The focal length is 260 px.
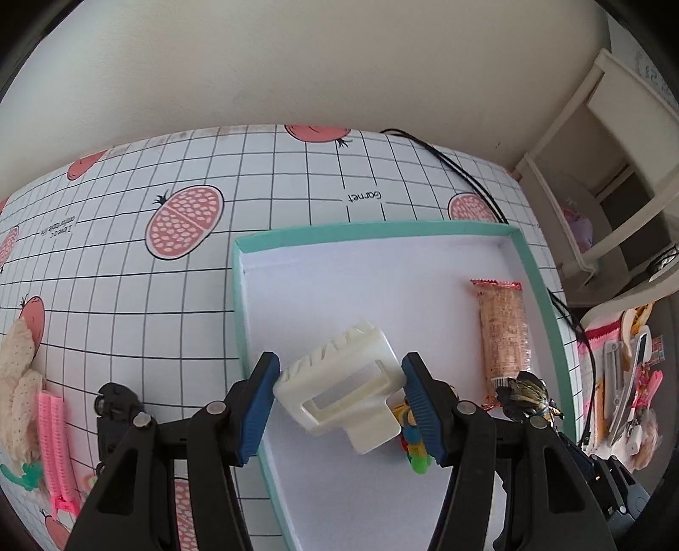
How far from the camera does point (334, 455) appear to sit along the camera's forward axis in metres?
0.127

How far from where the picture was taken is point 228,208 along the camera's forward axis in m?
0.177

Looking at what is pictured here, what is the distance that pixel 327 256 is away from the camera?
0.168m

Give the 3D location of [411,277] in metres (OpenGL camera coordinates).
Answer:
(0.050, 0.010, -0.176)

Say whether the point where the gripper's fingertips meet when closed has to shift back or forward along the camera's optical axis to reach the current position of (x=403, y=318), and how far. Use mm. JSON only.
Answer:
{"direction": "forward", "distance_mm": 34}

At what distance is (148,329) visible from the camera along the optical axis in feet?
0.441

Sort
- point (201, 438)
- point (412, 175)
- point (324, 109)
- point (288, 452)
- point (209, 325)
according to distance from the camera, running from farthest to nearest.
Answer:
1. point (324, 109)
2. point (412, 175)
3. point (209, 325)
4. point (288, 452)
5. point (201, 438)

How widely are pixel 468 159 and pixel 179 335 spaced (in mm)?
341

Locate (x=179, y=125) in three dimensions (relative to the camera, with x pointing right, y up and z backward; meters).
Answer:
(-0.216, 0.228, -0.253)

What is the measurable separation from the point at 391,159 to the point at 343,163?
0.052 m

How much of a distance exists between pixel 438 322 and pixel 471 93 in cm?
32.1

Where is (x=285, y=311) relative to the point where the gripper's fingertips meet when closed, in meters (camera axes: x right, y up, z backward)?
(-0.031, 0.023, -0.022)

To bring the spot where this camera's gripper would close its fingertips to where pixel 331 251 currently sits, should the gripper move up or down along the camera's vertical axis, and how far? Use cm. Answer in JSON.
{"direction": "up", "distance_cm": 6.0}

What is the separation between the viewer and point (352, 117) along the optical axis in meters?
0.290

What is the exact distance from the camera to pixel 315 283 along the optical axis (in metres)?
0.162

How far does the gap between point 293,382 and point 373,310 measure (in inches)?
3.15

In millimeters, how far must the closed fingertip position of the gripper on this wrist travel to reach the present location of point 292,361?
29

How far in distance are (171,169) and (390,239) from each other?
20.1cm

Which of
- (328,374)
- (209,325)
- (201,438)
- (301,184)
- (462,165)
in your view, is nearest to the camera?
(201,438)

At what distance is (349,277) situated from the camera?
167 mm

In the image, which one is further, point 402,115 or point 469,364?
point 402,115

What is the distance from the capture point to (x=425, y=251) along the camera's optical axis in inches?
7.32

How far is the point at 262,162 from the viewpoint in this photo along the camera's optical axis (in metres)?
0.199

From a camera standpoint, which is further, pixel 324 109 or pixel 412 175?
pixel 324 109

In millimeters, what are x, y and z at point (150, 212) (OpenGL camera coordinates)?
(-152, 64, -164)

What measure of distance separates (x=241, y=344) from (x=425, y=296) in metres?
0.123
